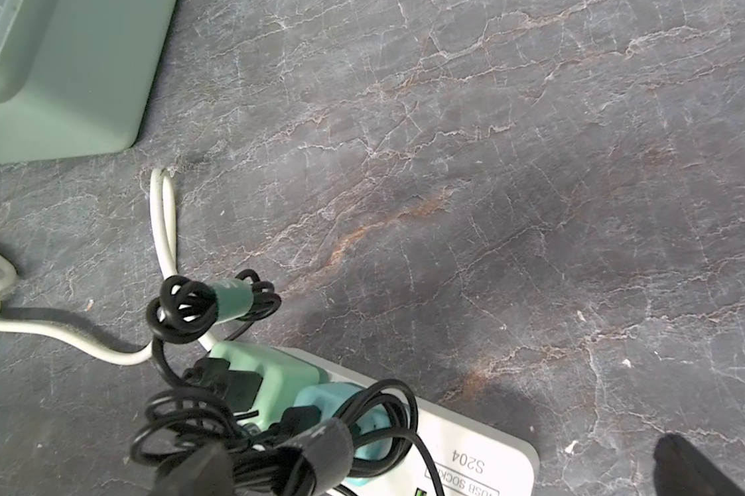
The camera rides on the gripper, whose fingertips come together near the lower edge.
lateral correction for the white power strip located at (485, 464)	Right.
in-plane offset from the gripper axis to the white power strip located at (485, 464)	Right by 2.1cm / down by 9.1cm.
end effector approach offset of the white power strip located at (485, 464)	7.4cm.
